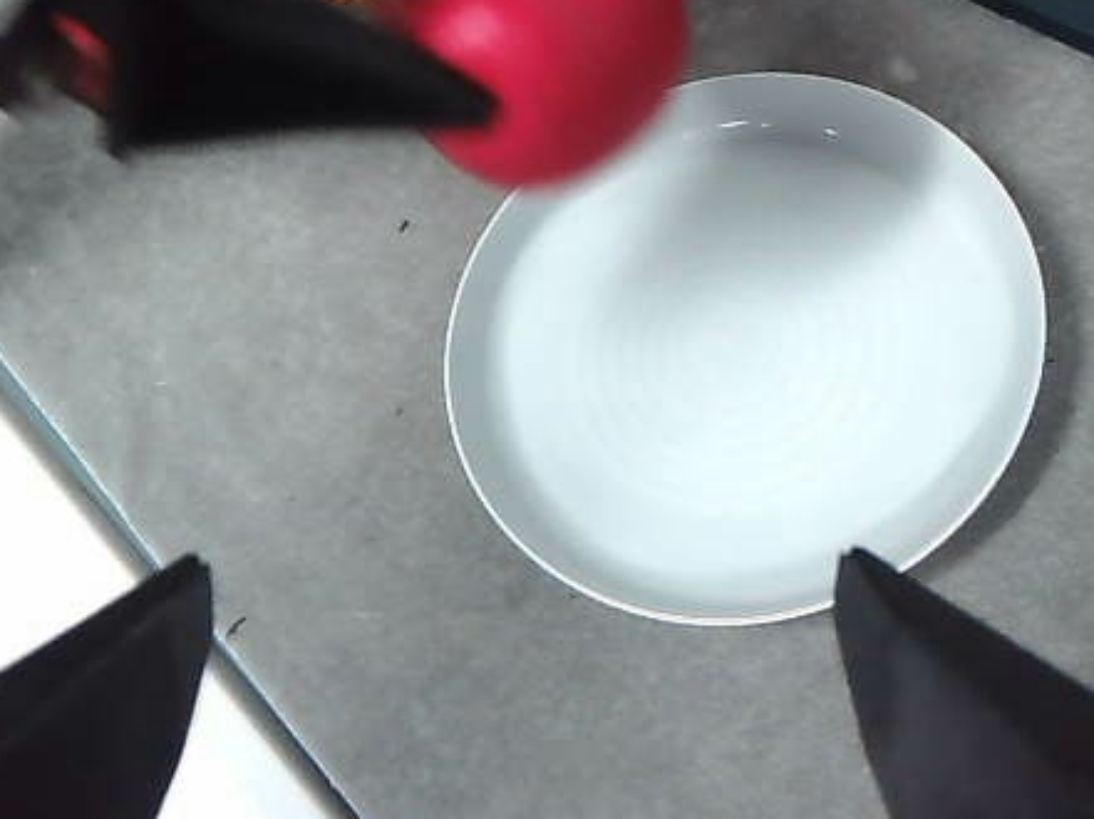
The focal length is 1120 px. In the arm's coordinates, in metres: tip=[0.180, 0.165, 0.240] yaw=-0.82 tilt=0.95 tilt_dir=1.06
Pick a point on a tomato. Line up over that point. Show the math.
Tomato: pixel (556, 6)
Going straight down, the gripper lands at: (834, 810)
Error right in the picture ≈ -0.012 m
Error up in the picture ≈ 0.130 m
Picture right, in the arm's axes = (cos(yaw), sin(yaw)) = (cos(-0.82), sin(-0.82)) = (0.682, -0.731)
Picture up, in the arm's axes = (-sin(yaw), cos(yaw)) = (0.731, 0.682)
Move = error right × picture right + error up × picture up = -0.012 × (0.682, -0.731) + 0.130 × (0.731, 0.682) = (0.087, 0.097) m
Target = tip + move = (0.180, 0.165) + (0.087, 0.097) = (0.267, 0.262) m
Length of the move = √(0.087² + 0.097²) = 0.130 m
Lined up before the move (within 0.02 m)? 0.130 ≥ 0.02, so no
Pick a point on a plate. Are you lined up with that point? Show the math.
Plate: pixel (742, 358)
Going straight down, the gripper lands at: (834, 810)
Error right in the picture ≈ -0.010 m
Error up in the picture ≈ 0.132 m
Picture right, in the arm's axes = (cos(yaw), sin(yaw)) = (cos(-0.82), sin(-0.82)) = (0.682, -0.731)
Picture up, in the arm's axes = (-sin(yaw), cos(yaw)) = (0.731, 0.682)
Move = error right × picture right + error up × picture up = -0.010 × (0.682, -0.731) + 0.132 × (0.731, 0.682) = (0.090, 0.097) m
Target = tip + move = (0.180, 0.165) + (0.090, 0.097) = (0.270, 0.262) m
Length of the move = √(0.090² + 0.097²) = 0.132 m
Lined up (within 0.02 m)? 0.132 ≥ 0.02, so no
